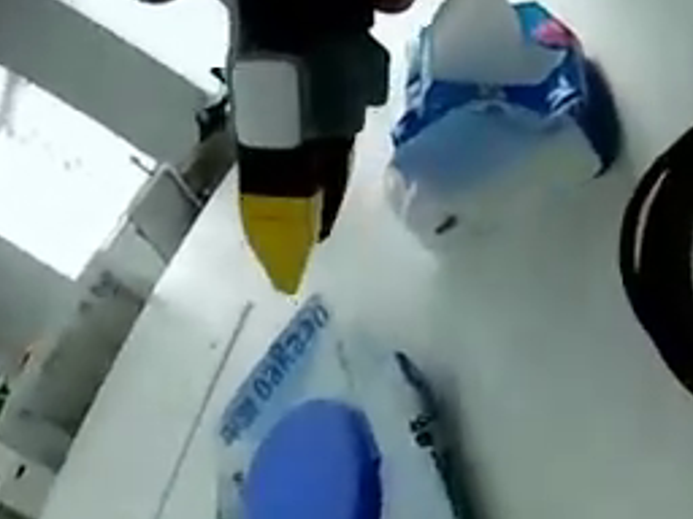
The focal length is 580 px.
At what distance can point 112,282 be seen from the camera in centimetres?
107.3

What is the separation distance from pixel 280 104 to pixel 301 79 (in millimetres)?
11

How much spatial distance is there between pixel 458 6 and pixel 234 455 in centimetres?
23.9

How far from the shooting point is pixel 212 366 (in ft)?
1.503

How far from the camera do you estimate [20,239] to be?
3699mm

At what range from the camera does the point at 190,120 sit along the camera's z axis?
2.703 metres

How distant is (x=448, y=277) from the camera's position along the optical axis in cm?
26.0

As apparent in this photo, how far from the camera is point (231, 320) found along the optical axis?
0.493m

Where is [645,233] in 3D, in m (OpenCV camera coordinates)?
(0.093, -0.014, 0.164)

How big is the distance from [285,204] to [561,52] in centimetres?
15.0

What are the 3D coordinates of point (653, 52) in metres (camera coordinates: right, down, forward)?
(0.155, -0.121, 0.256)

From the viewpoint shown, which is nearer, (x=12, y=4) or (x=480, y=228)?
(x=480, y=228)

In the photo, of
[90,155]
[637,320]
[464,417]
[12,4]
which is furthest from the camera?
[90,155]

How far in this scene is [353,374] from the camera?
0.743 ft

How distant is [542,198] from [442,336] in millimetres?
76

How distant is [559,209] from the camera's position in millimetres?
230

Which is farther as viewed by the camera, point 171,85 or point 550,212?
point 171,85

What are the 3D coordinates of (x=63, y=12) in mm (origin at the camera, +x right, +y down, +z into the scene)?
(-1283, -1308, 2353)

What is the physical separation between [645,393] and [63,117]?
3302mm

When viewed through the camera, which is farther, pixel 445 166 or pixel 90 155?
pixel 90 155

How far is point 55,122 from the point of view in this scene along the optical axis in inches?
114.42

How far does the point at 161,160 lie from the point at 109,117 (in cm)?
37.1

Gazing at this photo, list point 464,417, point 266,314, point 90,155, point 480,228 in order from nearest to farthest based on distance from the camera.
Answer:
1. point 464,417
2. point 480,228
3. point 266,314
4. point 90,155
